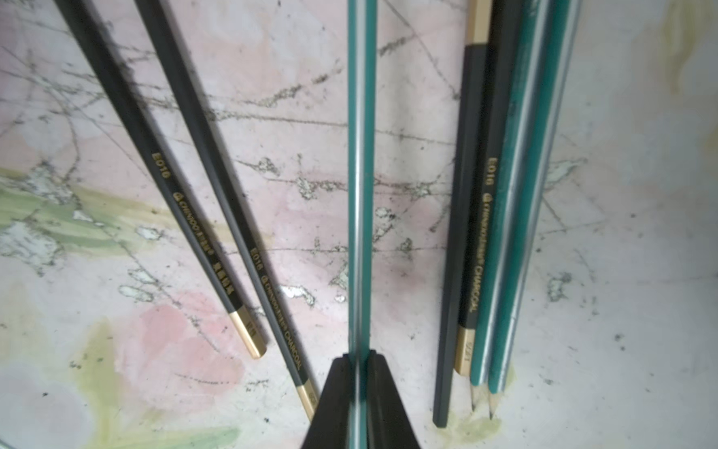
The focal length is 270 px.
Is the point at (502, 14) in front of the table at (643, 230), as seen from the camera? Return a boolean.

True

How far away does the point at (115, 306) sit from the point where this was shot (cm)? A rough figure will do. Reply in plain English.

From the viewpoint of this photo, the point at (115, 306) is 12 centimeters away.

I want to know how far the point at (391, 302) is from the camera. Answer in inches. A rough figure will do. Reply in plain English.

From where the picture was taken, the point at (391, 302) is about 5 inches away.

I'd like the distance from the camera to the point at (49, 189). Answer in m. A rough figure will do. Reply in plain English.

The point at (49, 189) sits 0.11 meters from the camera.

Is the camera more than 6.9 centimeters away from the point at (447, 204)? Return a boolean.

True

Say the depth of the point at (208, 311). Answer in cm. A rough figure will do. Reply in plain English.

The point at (208, 311) appears at a camera distance of 12 centimeters.

